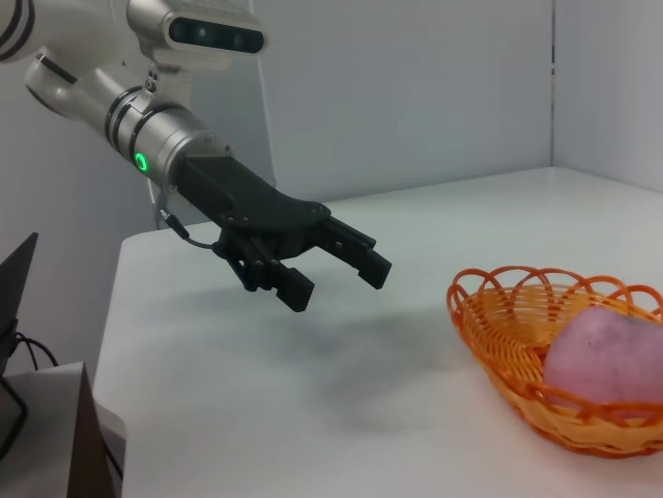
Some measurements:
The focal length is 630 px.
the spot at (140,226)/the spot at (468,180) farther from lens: spot at (140,226)
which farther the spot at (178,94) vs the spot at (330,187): spot at (330,187)
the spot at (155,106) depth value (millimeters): 462
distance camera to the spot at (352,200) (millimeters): 840
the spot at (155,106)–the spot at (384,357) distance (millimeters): 246
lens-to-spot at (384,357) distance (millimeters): 413
